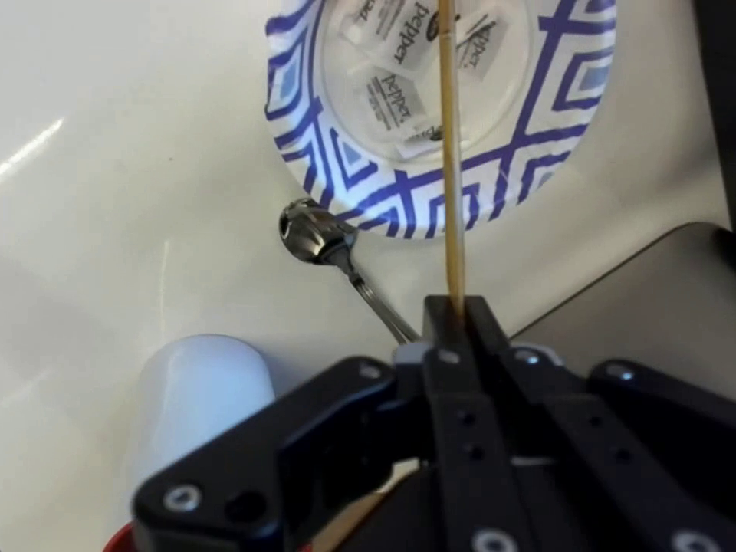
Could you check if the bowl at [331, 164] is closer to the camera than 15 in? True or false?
True.
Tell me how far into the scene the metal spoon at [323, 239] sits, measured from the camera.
11.0 in.
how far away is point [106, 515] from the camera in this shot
14.6 in.
